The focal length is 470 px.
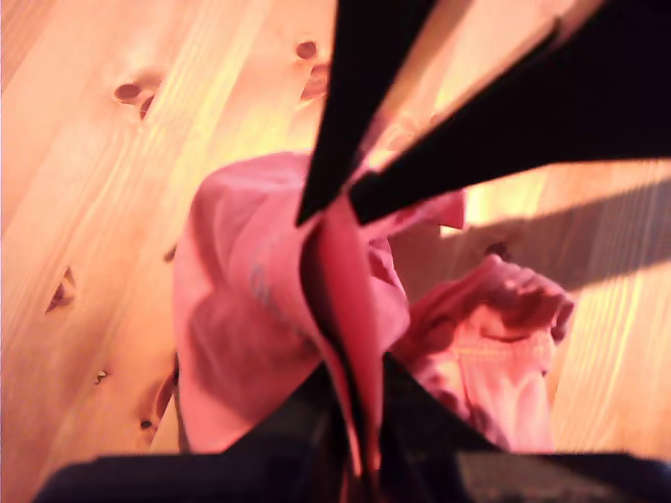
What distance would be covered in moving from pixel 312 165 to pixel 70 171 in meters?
0.28

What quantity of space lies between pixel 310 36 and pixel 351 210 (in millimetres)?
295

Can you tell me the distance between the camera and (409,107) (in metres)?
0.35

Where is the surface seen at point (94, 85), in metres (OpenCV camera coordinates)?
(-0.173, -0.121, 0.327)

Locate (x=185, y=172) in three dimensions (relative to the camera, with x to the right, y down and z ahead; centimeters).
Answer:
(-11.0, -6.0, 32.2)

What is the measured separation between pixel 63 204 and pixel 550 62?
32.7 cm

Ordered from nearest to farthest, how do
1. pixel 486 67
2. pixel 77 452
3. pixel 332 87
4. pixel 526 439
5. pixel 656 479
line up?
1. pixel 656 479
2. pixel 332 87
3. pixel 526 439
4. pixel 77 452
5. pixel 486 67

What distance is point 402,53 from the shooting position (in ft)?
0.25

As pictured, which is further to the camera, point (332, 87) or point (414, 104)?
point (414, 104)

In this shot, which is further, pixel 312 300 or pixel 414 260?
pixel 414 260

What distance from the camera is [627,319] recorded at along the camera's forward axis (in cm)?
33.0

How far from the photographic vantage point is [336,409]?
100mm

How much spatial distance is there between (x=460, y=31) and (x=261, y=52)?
6.01 inches

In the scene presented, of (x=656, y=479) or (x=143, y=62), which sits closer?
(x=656, y=479)

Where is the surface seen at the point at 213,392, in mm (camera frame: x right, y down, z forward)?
(-45, 44, 159)

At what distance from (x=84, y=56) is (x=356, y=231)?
32.7 centimetres

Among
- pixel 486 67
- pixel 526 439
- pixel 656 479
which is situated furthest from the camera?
pixel 486 67

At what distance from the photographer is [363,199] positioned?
9.8cm

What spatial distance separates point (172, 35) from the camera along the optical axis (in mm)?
340

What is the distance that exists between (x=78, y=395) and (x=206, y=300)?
183 mm

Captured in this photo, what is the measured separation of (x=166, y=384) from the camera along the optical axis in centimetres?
29.4

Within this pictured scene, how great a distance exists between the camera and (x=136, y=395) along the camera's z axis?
0.29 metres

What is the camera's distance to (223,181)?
0.16 metres
